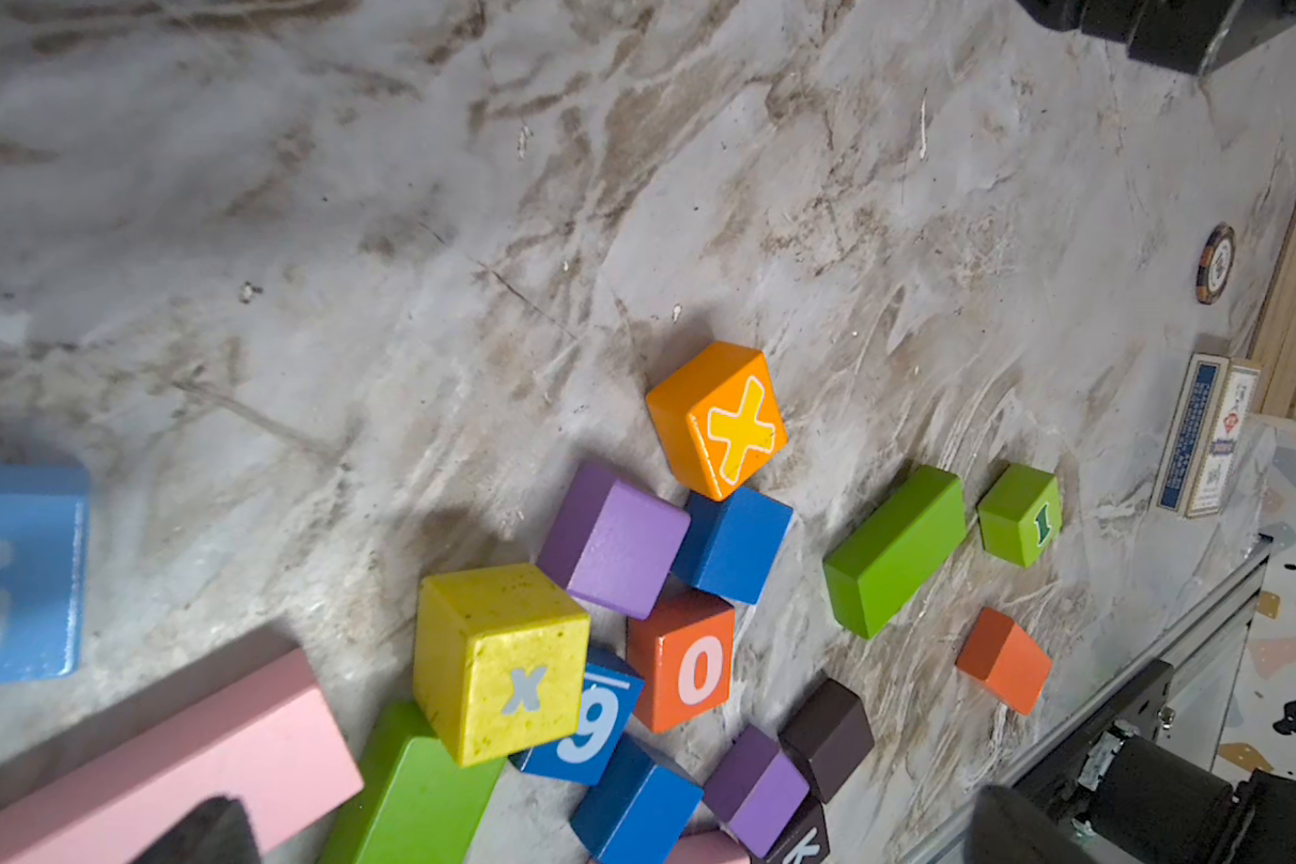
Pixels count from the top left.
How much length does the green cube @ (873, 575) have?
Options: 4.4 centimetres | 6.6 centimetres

6.6 centimetres

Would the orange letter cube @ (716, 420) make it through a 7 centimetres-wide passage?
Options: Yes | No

Yes

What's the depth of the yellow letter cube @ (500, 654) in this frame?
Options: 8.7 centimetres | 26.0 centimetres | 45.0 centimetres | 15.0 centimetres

15.0 centimetres

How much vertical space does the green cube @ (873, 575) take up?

1.7 centimetres

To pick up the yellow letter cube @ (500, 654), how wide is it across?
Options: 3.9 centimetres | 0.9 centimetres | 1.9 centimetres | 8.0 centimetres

3.9 centimetres

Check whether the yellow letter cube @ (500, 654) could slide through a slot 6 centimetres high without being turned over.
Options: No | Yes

Yes

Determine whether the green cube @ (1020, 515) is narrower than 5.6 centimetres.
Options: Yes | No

Yes

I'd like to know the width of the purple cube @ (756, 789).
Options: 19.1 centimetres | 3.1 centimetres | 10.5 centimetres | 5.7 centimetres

3.1 centimetres

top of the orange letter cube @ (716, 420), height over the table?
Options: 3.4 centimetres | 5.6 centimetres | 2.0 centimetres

2.0 centimetres

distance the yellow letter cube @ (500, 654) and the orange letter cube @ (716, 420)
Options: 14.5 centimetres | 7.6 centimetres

7.6 centimetres

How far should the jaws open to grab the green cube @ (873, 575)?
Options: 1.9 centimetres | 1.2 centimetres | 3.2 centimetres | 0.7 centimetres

3.2 centimetres

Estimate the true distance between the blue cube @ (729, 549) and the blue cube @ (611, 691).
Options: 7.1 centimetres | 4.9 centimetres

4.9 centimetres

